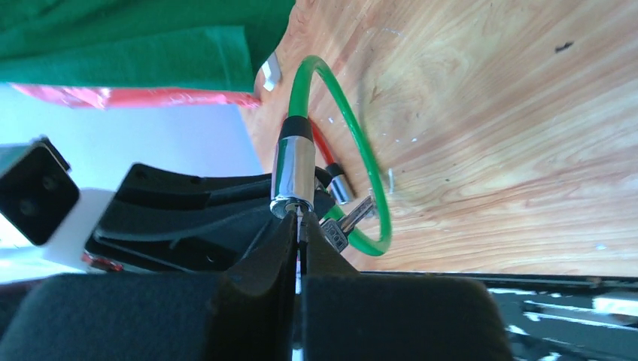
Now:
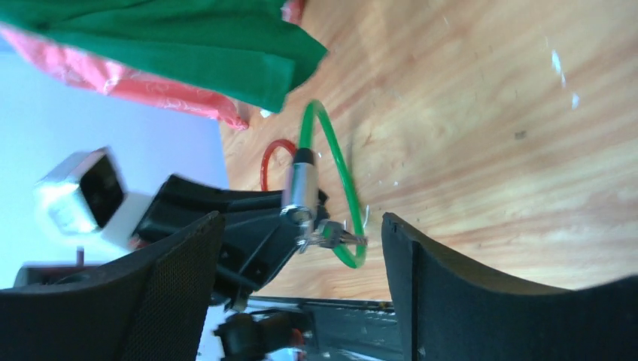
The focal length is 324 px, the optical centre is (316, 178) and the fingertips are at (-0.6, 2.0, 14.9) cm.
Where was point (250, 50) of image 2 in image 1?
[191, 27]
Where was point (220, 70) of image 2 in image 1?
[162, 62]
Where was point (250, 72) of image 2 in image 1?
[199, 54]
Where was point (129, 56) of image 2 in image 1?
[53, 75]
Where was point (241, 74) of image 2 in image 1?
[190, 59]
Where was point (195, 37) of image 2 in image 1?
[123, 31]
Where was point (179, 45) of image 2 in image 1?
[106, 45]
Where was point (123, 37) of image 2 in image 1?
[42, 54]
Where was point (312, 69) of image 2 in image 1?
[283, 27]
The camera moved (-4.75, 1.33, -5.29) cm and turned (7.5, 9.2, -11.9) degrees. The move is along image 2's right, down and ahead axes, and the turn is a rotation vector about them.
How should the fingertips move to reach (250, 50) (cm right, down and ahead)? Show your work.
In image 1: (191, 27)
Lens distortion: small
Corrected for the turn = (191, 27) rotated by (-7.5, -9.2, 11.9) degrees = (168, 40)
Parallax in x = 168 - 250 = -82 px
Pixels from centre = 168 - 316 = -148 px
Depth = (focal length * move right - pixels from centre * move ahead) / parallax = (324 * (-4.75) - (-148) * (-5.29)) / (-82) = (-1539 - 782.92) / (-82) = -2321.92 / (-82) = 28.3 cm
Right of the camera = (x - centre x) * depth / focal length = (250 - 316) * 28.3 / 324 = -5.8 cm
Down from the camera = (y - centre y) * depth / focal length = (50 - 178) * 28.3 / 324 = -11.2 cm
Offset = (right, down, depth) - fingertips = (-5.8, -11.2, 28.3) - (-0.6, 2.0, 14.9) = (-5.2, -13.2, 13.4) cm
Between the fingers? no
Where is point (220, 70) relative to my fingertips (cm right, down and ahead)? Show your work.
In image 1: (162, 62)
Lens distortion: small
Corrected for the turn = (162, 62) rotated by (-7.5, -9.2, 11.9) degrees = (127, 64)
Parallax in x = 127 - 220 = -93 px
Pixels from centre = 127 - 316 = -189 px
Depth = (focal length * move right - pixels from centre * move ahead) / parallax = (324 * (-4.75) - (-189) * (-5.29)) / (-93) = (-1539 - 999.81) / (-93) = -2538.81 / (-93) = 27.3 cm
Right of the camera = (x - centre x) * depth / focal length = (220 - 316) * 27.3 / 324 = -8.1 cm
Down from the camera = (y - centre y) * depth / focal length = (70 - 178) * 27.3 / 324 = -9.1 cm
Offset = (right, down, depth) - fingertips = (-8.1, -9.1, 27.3) - (-0.6, 2.0, 14.9) = (-7.5, -11.1, 12.4) cm
Between the fingers? no
